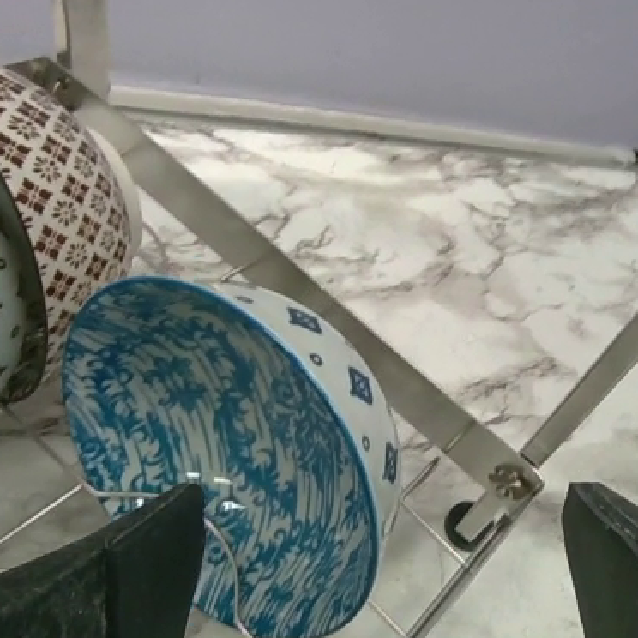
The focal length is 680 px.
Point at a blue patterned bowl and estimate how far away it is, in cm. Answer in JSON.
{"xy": [234, 457], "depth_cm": 24.7}
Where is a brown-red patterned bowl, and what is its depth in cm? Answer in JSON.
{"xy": [55, 163], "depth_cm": 19.4}
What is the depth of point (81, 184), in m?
0.202
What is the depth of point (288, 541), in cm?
23.7
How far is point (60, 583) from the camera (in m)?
0.087
